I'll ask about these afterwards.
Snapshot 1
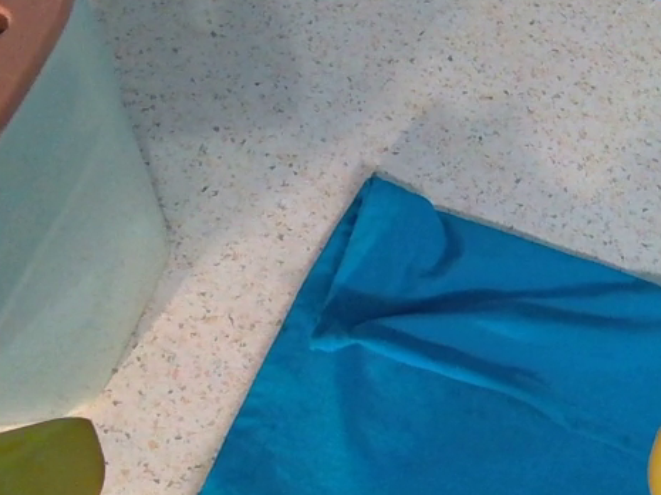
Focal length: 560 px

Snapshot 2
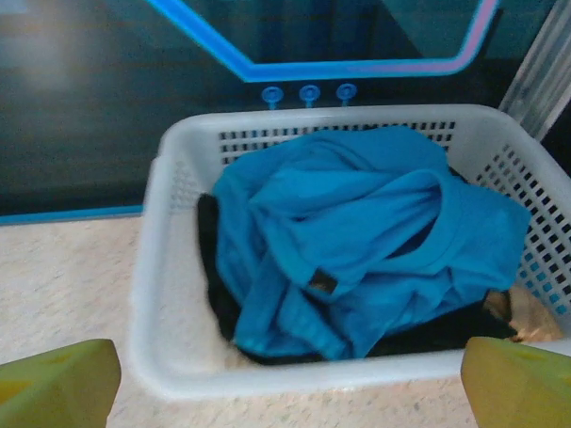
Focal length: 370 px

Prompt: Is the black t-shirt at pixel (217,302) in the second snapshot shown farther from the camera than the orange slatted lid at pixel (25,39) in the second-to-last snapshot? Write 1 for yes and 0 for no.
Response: 1

